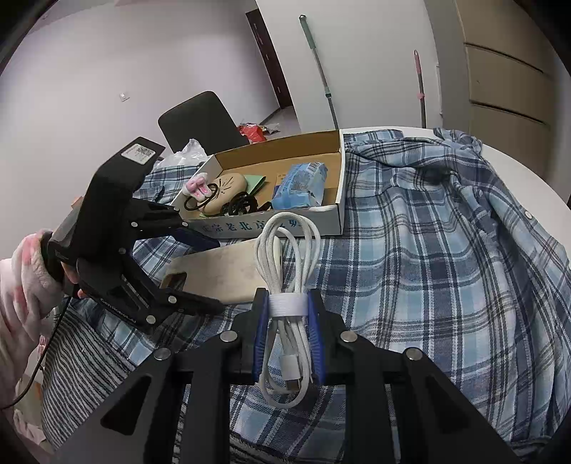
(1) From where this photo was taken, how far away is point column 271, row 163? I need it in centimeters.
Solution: 35.9 centimeters.
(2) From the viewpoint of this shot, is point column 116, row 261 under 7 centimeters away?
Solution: No.
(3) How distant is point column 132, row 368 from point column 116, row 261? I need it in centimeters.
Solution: 11.5 centimeters.
